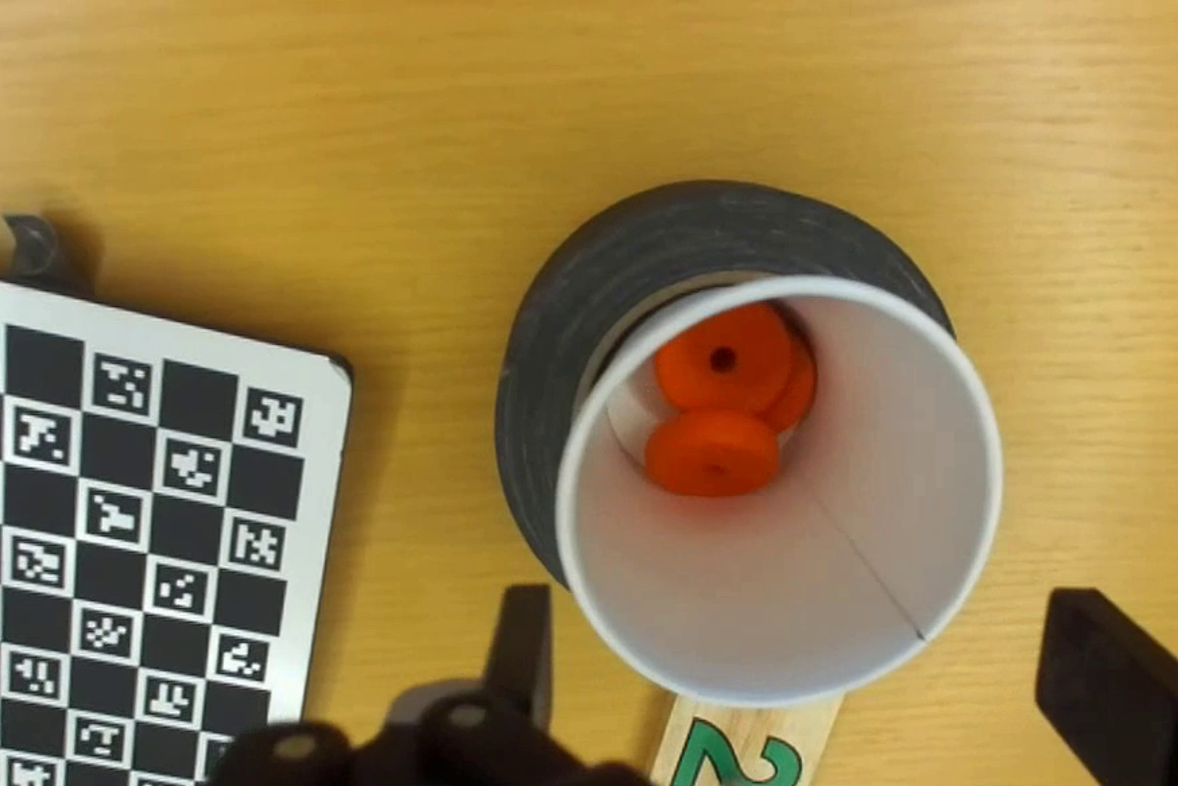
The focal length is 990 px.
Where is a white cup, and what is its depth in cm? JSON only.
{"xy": [770, 595], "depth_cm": 23.7}
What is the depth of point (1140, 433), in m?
0.310
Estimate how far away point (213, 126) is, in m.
0.263
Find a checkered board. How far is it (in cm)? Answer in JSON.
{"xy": [46, 463], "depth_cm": 27.4}
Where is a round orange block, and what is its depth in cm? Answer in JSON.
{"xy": [710, 446], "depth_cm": 26.7}
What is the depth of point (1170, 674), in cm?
12.8
